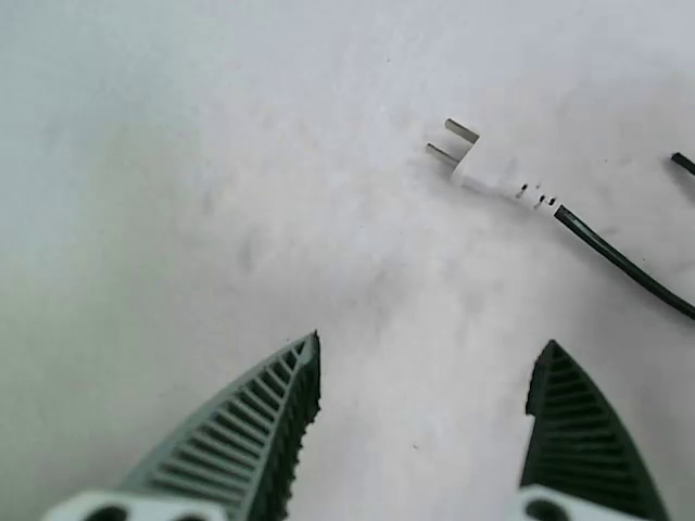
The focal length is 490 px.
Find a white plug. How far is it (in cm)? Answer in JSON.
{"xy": [485, 170], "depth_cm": 16.1}
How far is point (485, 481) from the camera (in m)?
0.152
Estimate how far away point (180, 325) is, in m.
0.165
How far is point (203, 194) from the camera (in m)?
0.173
